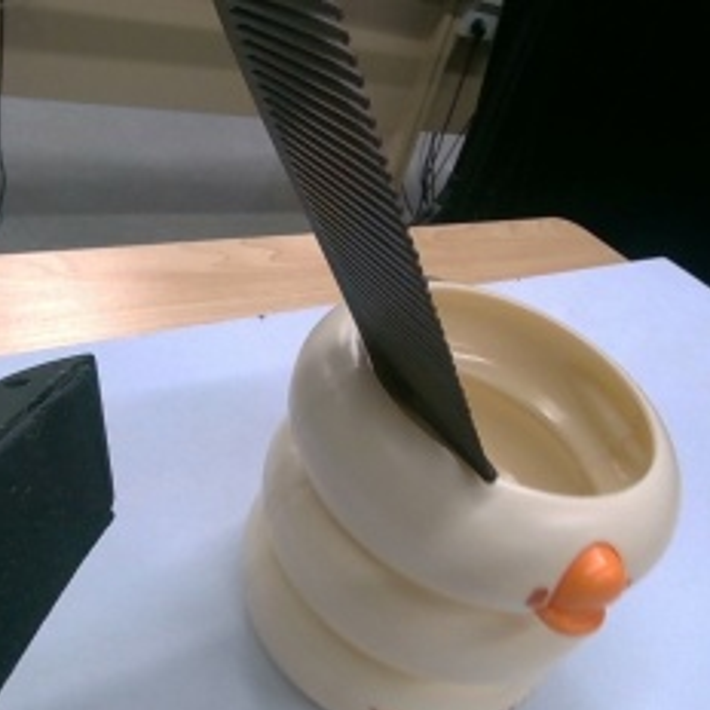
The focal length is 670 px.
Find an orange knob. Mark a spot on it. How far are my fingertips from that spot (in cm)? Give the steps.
Where the fingertips would meet: at (420, 411), depth ≈ 11.4 cm
Orange knob: at (579, 589), depth ≈ 13.5 cm
Forward = object depth - fingertip depth = 13.5 - 11.4 = 2.1 cm
Right of the fingertips ≈ 3.4 cm
Down from the fingertips ≈ 3.8 cm
Distance = √(forward² + right² + down²) = √(2.1² + 3.4² + 3.8²) = 5.5 cm
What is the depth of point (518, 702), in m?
0.19
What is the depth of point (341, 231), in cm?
11.2
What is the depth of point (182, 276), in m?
0.37
